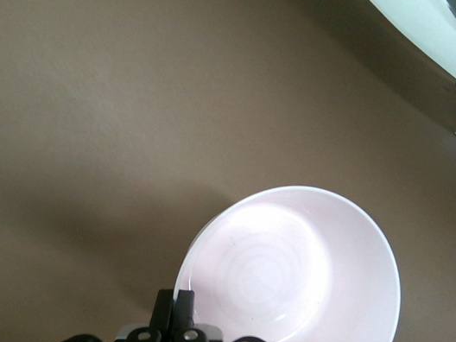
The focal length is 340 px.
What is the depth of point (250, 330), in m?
0.201
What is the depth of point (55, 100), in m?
0.267
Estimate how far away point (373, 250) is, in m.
0.171
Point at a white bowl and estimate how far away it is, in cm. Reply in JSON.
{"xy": [292, 269], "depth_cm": 20.3}
